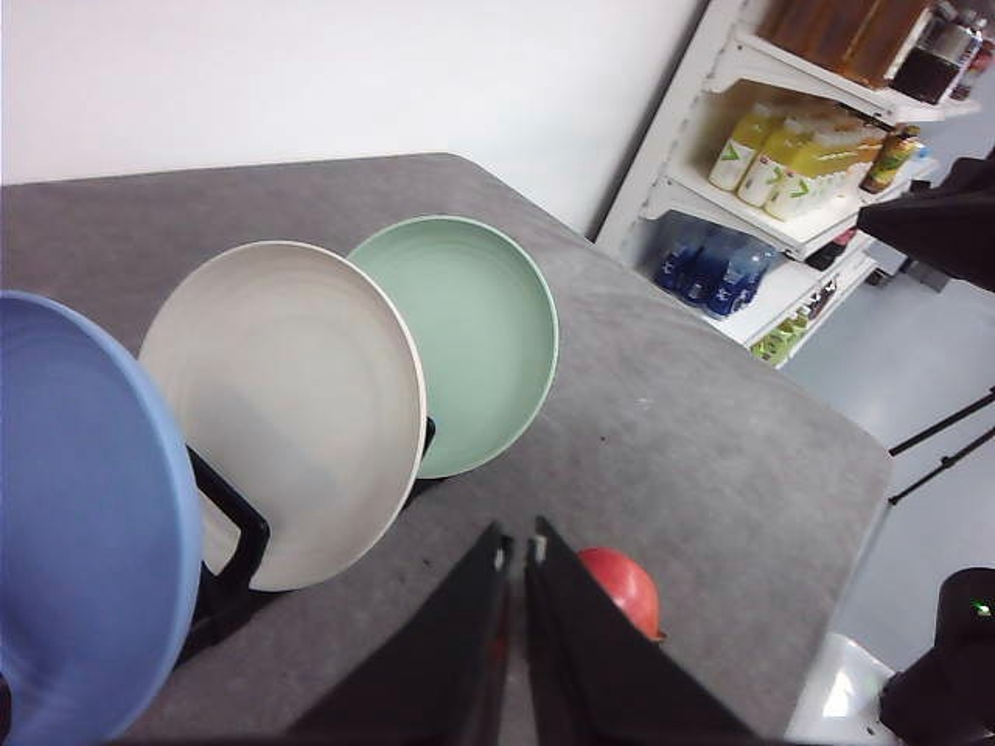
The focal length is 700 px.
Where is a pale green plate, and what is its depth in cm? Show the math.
Pixel: (471, 296)
Edges: (430, 216), (505, 448)
Size in pixels = sqrt((505 - 430)**2 + (448 - 216)**2) = 244 px
Real size ~ 19.6 cm
Depth = focal length * real size / size in pixels = 700 * 19.6 / 244 = 56.2 cm
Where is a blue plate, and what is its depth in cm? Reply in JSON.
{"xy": [101, 512], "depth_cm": 31.5}
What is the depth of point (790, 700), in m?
0.527
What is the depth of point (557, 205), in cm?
159.9
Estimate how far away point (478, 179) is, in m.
1.122
